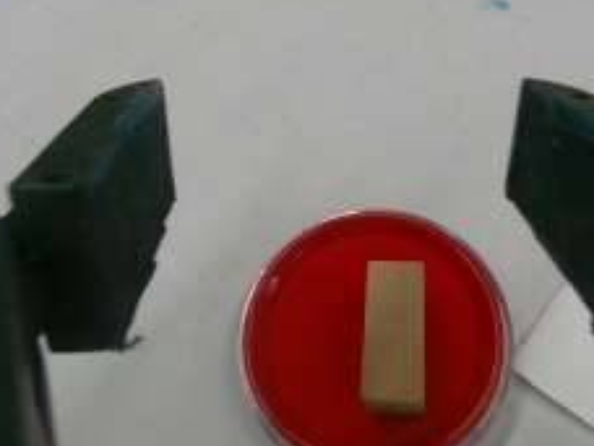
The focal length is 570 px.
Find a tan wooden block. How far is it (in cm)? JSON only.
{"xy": [394, 277], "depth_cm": 14.6}
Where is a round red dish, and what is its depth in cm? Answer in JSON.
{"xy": [303, 311], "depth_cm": 17.1}
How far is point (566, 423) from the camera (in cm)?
15.4
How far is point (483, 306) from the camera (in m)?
0.16
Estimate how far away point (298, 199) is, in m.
0.21
